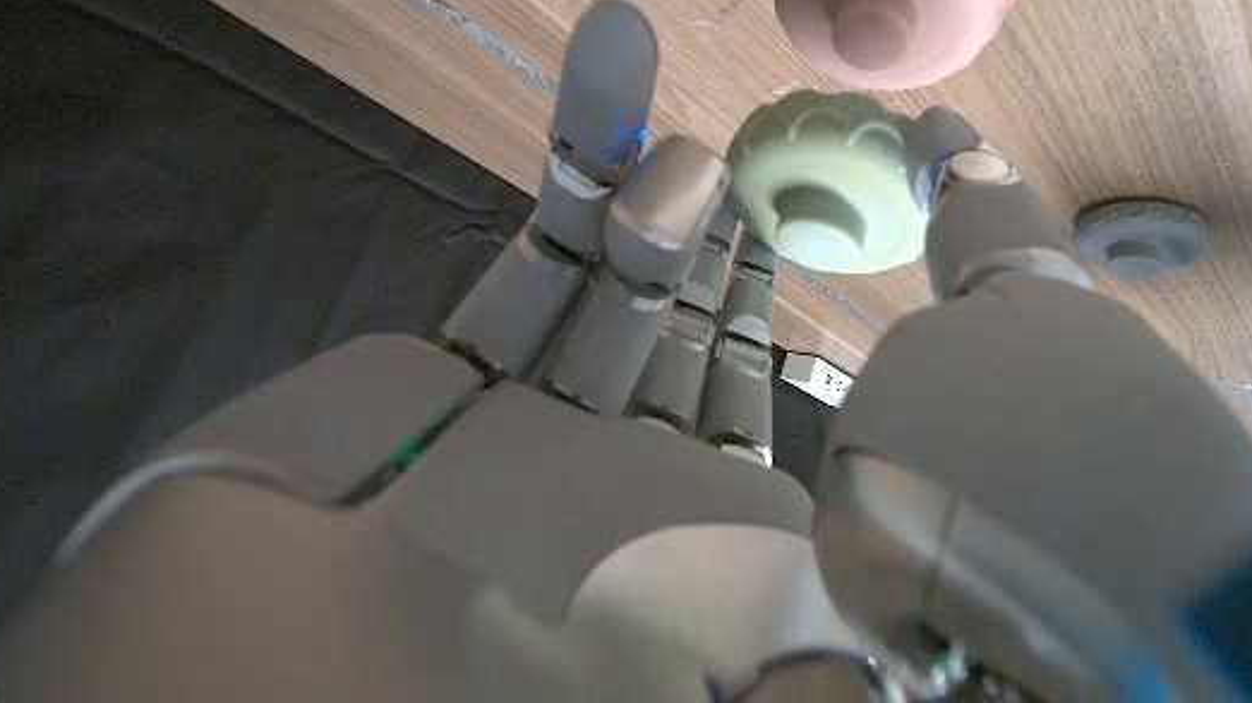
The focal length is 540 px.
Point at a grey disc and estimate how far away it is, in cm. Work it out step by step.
Location: (1133, 238)
Opposite edges: (1142, 197), (1142, 279)
Apparent size = 279 - 197 = 82 px
Physical size ≈ 4.5 cm
Depth = focal length · physical size / apparent size = 540 · 4.5 / 82 = 29.6 cm
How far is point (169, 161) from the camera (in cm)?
46.0
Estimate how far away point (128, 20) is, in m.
0.449
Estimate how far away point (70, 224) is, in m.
0.424
